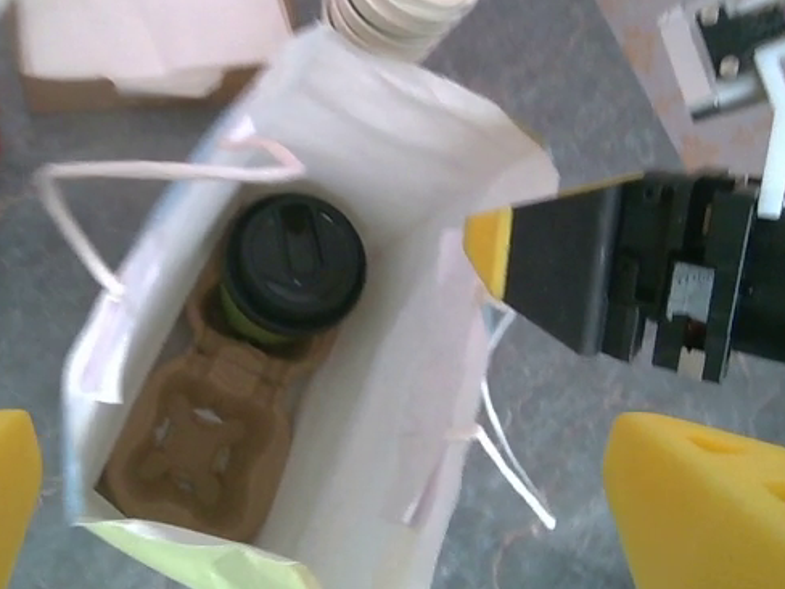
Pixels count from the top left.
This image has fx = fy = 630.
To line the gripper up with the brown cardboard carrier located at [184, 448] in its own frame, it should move 9.2cm to the left and 26.1cm down.
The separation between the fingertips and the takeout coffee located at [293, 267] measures 27.3cm.
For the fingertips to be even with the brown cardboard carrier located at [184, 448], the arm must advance 24.3cm.
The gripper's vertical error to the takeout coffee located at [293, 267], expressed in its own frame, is 11.9cm down.
